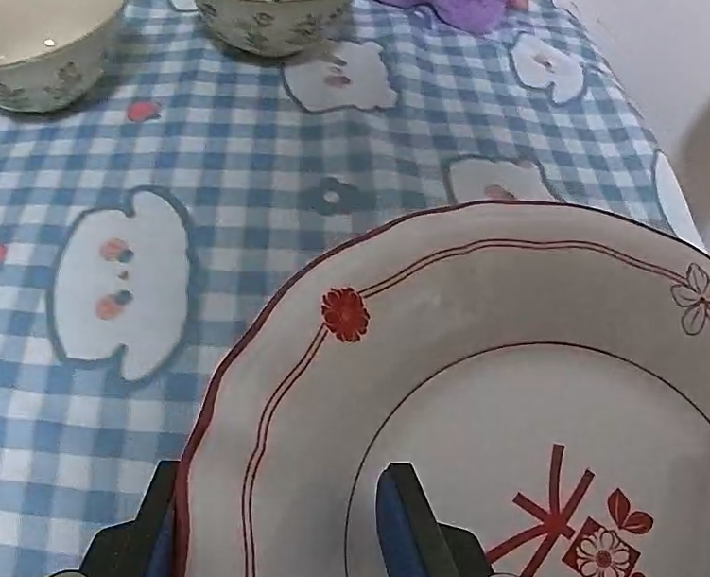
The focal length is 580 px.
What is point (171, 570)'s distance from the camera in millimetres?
88

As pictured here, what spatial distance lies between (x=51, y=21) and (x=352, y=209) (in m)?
0.260

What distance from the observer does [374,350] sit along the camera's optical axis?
137 millimetres

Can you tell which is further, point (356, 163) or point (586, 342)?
point (356, 163)

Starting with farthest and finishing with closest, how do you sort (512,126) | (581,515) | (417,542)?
(512,126) > (581,515) > (417,542)

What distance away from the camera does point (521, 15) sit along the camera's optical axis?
50.4 cm

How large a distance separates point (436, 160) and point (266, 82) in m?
0.131

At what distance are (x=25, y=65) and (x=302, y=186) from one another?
17.8 centimetres

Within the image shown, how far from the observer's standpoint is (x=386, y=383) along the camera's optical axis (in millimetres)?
139

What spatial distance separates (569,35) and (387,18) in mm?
178

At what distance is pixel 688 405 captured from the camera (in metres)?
0.146

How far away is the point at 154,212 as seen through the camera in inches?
12.03

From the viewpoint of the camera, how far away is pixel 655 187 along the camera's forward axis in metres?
0.368

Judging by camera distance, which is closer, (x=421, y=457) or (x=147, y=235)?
(x=421, y=457)

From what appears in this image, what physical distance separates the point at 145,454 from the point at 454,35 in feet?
1.309

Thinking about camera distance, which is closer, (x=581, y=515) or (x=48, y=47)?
(x=581, y=515)

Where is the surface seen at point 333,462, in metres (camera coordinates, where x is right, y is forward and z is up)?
(-0.004, 0.124, -0.038)

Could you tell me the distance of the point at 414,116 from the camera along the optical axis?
0.380m

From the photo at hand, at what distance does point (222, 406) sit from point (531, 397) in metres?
0.083

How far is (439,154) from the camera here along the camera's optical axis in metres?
0.359

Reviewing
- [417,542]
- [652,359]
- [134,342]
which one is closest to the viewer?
[417,542]

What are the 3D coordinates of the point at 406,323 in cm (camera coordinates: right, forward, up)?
(1.3, 14.3, -0.8)

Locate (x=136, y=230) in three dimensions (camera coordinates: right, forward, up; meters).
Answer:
(-0.117, 0.297, 0.033)
